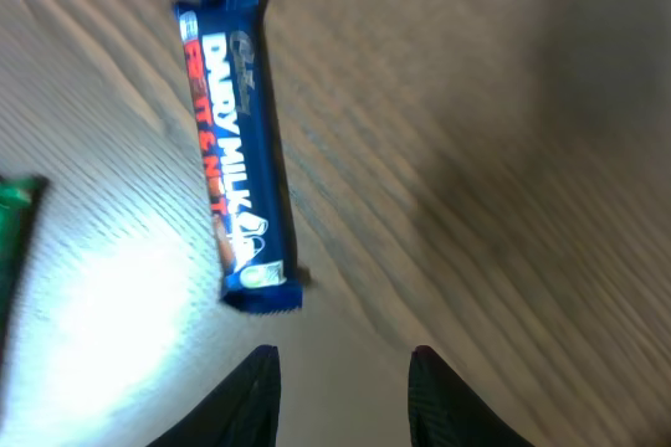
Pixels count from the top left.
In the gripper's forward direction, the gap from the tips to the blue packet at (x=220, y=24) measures 12.0 cm.
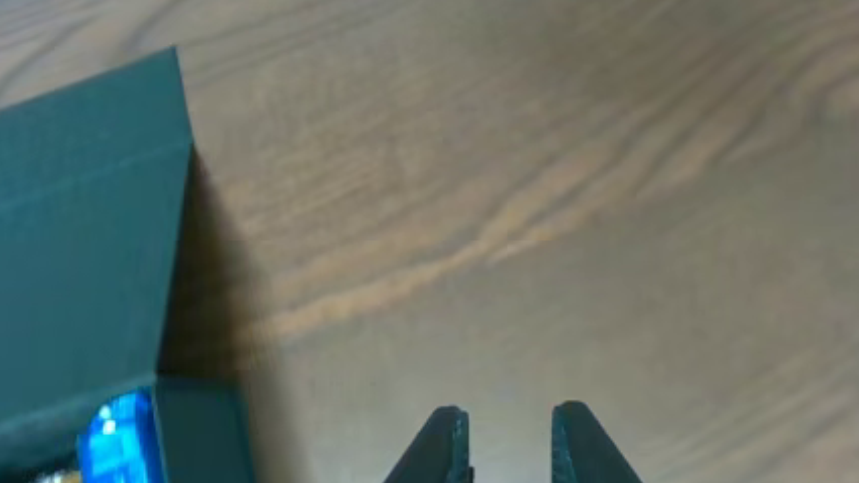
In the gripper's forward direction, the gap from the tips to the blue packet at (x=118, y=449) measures 16.3 cm.
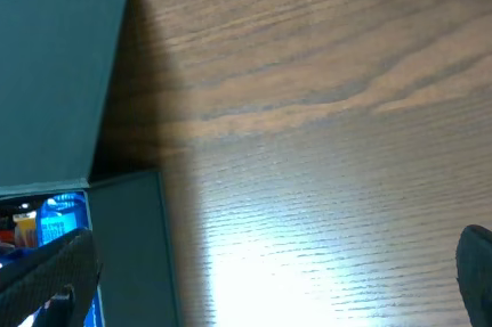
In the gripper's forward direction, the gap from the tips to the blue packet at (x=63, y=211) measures 10.7 cm.
